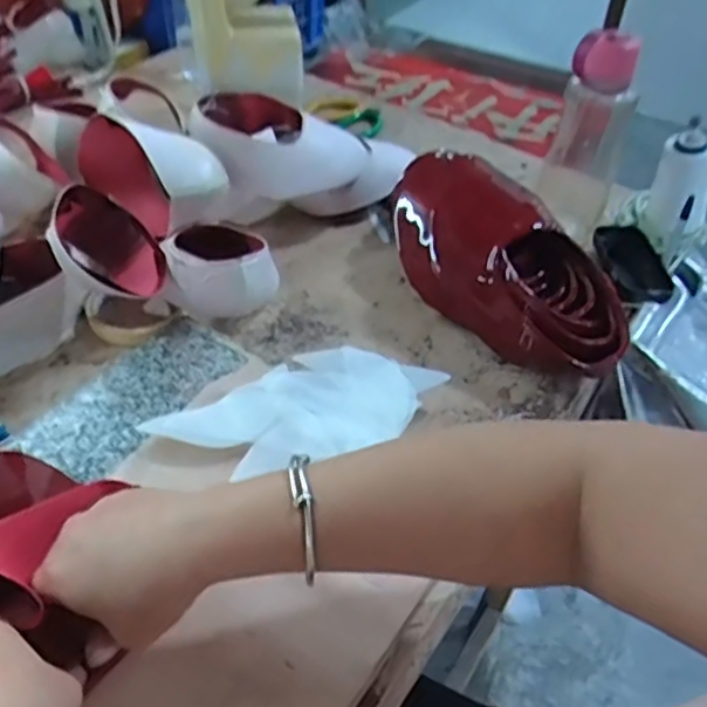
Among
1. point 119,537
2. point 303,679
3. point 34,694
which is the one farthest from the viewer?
point 303,679

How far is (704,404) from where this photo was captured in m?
0.590

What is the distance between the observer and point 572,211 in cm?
75.2

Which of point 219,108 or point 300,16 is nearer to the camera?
point 219,108

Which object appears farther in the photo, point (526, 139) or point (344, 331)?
point (526, 139)

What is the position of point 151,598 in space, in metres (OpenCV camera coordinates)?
(-0.095, 0.115, 0.322)

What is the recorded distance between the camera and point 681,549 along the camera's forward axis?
0.278 metres

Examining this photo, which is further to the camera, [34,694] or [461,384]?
[461,384]

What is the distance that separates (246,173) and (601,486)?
47.5 centimetres

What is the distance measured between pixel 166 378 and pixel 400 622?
257mm

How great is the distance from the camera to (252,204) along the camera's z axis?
27.28 inches

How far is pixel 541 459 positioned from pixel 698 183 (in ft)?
1.627

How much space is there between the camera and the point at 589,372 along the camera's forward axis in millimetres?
557

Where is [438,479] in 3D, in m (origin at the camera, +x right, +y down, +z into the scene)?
(0.040, 0.059, 0.321)

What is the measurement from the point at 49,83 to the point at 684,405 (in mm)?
801

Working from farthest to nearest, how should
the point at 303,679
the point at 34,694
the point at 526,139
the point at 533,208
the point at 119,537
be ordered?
the point at 526,139
the point at 533,208
the point at 303,679
the point at 119,537
the point at 34,694

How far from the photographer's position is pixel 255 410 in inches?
19.78

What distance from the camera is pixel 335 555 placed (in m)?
0.333

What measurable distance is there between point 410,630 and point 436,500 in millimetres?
143

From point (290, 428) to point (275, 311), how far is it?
0.164 meters

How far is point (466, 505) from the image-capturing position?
315mm

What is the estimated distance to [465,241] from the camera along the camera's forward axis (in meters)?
0.604

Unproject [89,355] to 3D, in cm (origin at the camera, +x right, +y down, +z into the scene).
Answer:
(-22.3, 0.1, 58.0)
